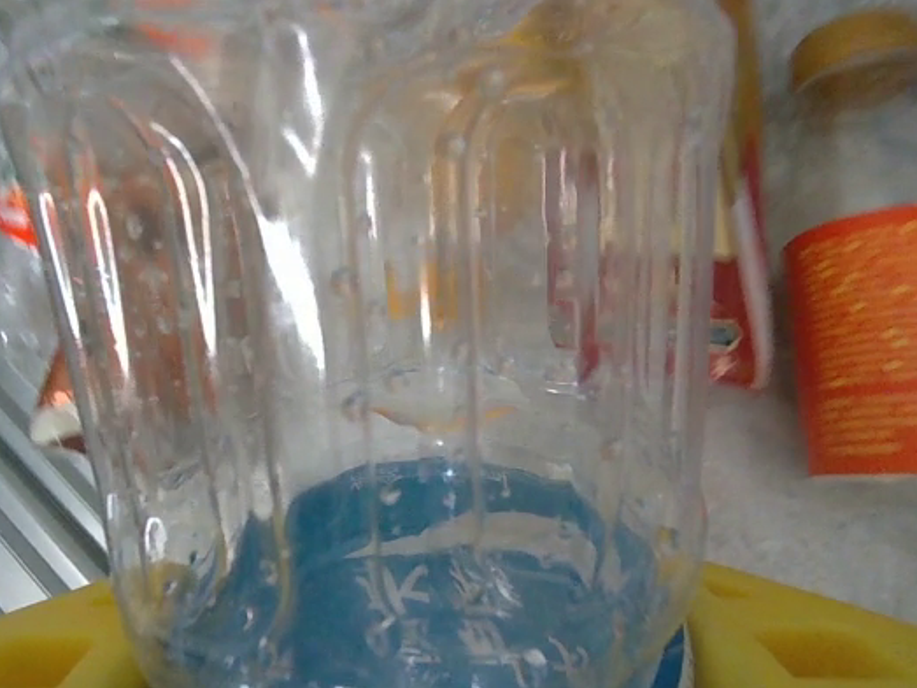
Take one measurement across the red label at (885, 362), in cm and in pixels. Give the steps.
True span: about 7.3 cm
Endpoints: (871, 213), (896, 472)
Apparent span = sqrt((896 - 871)^2 + (472 - 213)^2) = 260 px
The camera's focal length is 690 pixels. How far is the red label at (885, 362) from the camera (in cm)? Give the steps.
Distance = focal length * true span / apparent span = 690 * 7.3 / 260 = 19.4 cm
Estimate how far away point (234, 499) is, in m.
0.089
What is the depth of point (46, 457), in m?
0.304
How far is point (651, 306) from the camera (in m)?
0.151
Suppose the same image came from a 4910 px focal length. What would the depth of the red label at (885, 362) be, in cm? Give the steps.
Distance = focal length * true span / apparent span = 4910 * 7.3 / 260 = 137.9 cm
